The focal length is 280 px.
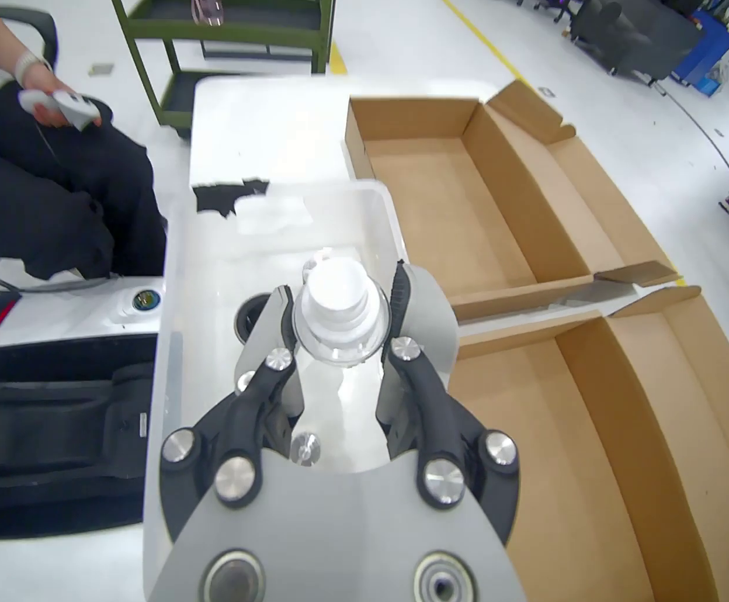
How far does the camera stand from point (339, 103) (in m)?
0.460

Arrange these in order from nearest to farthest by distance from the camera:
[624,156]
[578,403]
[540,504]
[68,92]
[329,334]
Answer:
[329,334]
[540,504]
[578,403]
[68,92]
[624,156]

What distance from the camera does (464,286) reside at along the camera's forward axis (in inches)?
13.69

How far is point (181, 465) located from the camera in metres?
0.064

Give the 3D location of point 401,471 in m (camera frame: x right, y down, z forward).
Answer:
(0.008, 0.037, 0.061)

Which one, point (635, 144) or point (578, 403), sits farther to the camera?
point (635, 144)

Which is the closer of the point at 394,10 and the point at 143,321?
the point at 143,321

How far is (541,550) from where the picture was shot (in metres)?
0.249

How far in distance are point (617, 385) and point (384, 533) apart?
33.8 cm

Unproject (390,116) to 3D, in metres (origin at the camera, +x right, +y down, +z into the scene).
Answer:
(0.038, -0.277, 0.399)

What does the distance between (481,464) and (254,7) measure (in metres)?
1.471

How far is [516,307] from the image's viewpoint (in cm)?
32.1

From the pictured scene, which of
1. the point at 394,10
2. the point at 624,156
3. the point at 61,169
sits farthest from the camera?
the point at 394,10

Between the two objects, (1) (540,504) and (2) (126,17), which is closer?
(1) (540,504)

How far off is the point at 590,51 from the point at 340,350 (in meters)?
3.624

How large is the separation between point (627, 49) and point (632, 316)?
3.054 meters

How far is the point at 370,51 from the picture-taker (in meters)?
1.601

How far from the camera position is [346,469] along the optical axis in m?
0.257

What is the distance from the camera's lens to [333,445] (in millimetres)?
263

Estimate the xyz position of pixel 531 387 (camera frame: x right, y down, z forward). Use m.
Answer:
(0.182, 0.095, 0.309)

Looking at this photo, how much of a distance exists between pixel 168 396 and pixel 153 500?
2.29 inches

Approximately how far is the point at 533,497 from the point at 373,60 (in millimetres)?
2090

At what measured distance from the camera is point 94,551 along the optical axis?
354 mm
